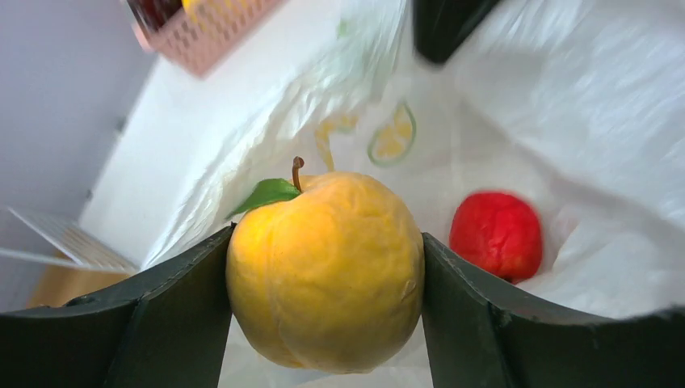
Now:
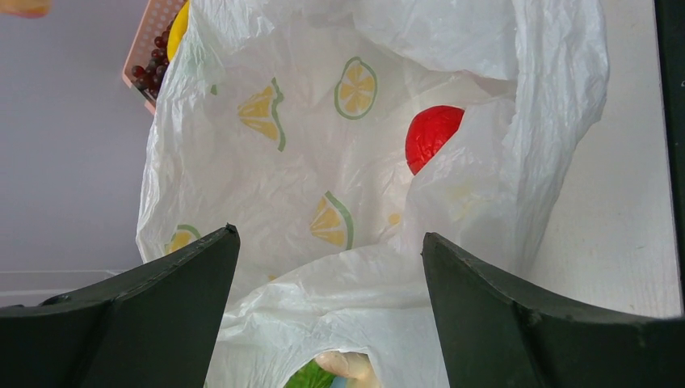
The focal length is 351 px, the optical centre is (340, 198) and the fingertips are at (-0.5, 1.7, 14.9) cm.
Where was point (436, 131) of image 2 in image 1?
[509, 228]
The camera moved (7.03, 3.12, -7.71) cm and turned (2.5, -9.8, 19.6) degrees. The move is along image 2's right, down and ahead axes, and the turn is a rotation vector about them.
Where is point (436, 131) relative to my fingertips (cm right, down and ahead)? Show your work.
In image 1: (509, 228)
Lens distortion: small
With the camera's turn undone = (509, 228) rotated by (-2.5, 9.8, -19.6) degrees = (593, 171)
Shift in x = 593 - 436 = 157 px
Pixels from centre = 593 - 340 = 253 px
Depth = (focal length × move right - pixels from centre × move ahead) / shift = (351 × 7.03 - 253 × (-7.71)) / 157 = (2467.53 - (-1950.63)) / 157 = 4418.16 / 157 = 28.1 cm
Right of the camera = (x - centre x) × depth / focal length = (436 - 340) × 28.1 / 351 = 7.7 cm
Down from the camera = (y - centre y) × depth / focal length = (131 - 198) × 28.1 / 351 = -5.4 cm
Offset = (right, down, depth) - fingertips = (7.7, -5.4, 28.1) - (-0.5, 1.7, 14.9) = (8.2, -7.1, 13.2) cm
Between the fingers? no
